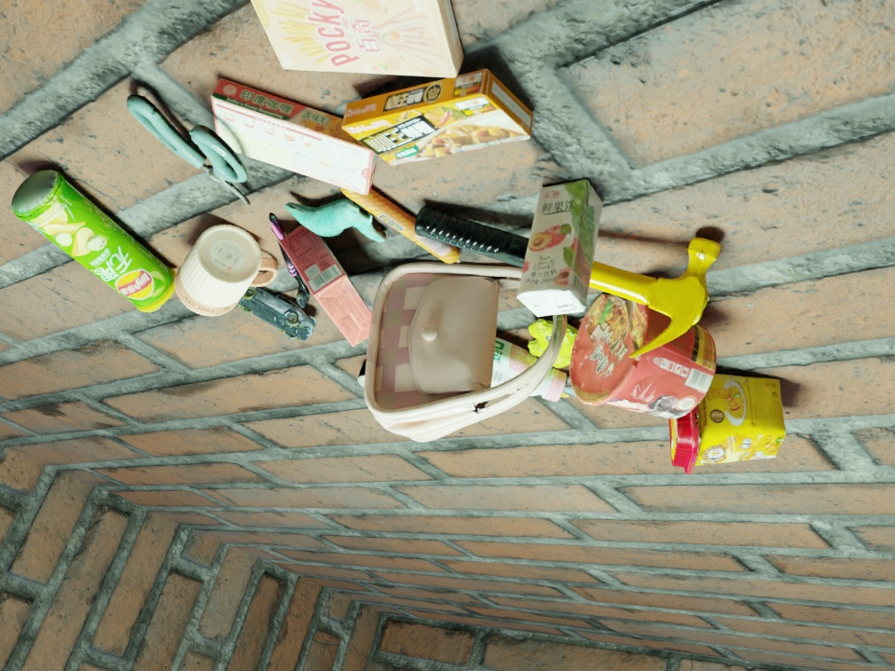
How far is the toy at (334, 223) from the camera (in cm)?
92.7
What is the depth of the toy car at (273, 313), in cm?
116.3
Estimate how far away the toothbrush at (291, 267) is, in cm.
105.6
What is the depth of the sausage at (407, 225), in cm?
90.3
